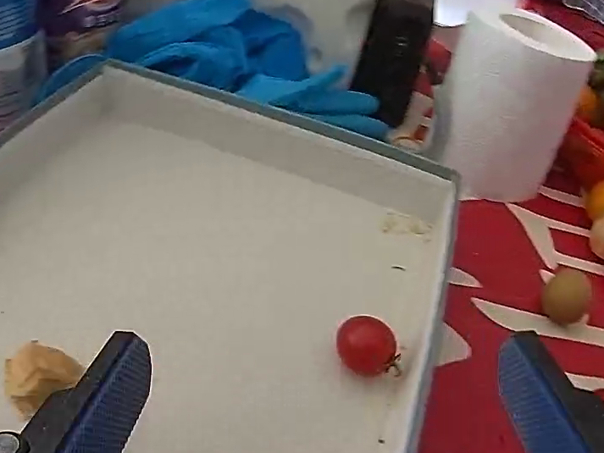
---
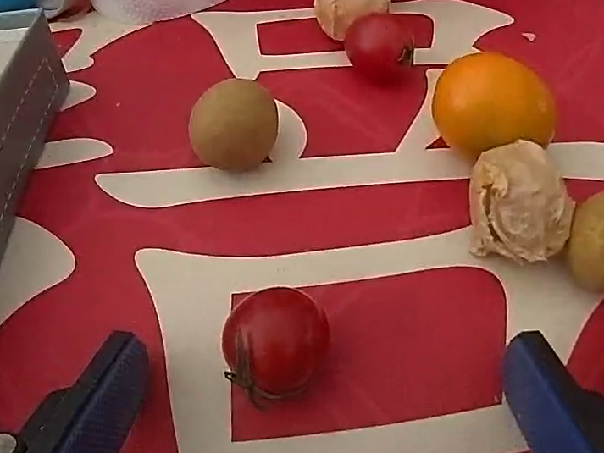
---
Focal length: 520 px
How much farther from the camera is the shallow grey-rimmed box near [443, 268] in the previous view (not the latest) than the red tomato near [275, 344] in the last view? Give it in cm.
9.9 centimetres

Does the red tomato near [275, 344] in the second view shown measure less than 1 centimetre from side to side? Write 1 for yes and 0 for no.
0

